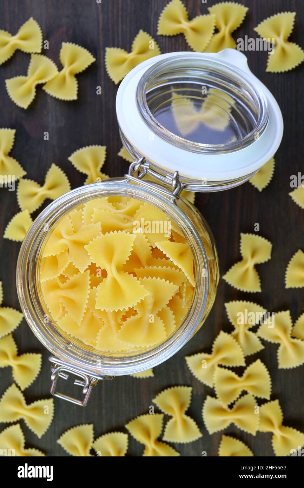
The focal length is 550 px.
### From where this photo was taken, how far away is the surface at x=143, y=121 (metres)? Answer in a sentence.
The camera sees the surface at x=143, y=121 at a depth of 0.289 metres.

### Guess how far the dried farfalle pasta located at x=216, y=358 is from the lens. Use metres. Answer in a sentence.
The dried farfalle pasta located at x=216, y=358 sits 0.361 metres from the camera.

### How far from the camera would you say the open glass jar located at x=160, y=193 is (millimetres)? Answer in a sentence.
From the viewpoint of this photo, the open glass jar located at x=160, y=193 is 294 millimetres away.

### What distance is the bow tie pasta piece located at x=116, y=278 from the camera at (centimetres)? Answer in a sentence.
From the viewpoint of this photo, the bow tie pasta piece located at x=116, y=278 is 28.0 centimetres away.

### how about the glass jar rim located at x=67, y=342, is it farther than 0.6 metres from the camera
No

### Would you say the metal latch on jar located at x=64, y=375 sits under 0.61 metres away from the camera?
Yes

